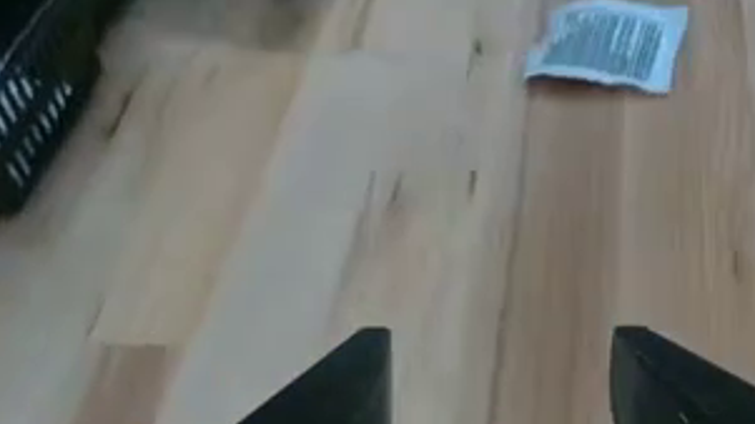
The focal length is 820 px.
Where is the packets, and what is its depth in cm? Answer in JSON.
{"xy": [610, 41], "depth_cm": 31.1}
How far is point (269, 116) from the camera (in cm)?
33.2
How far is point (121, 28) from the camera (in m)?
0.40
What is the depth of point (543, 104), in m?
0.30
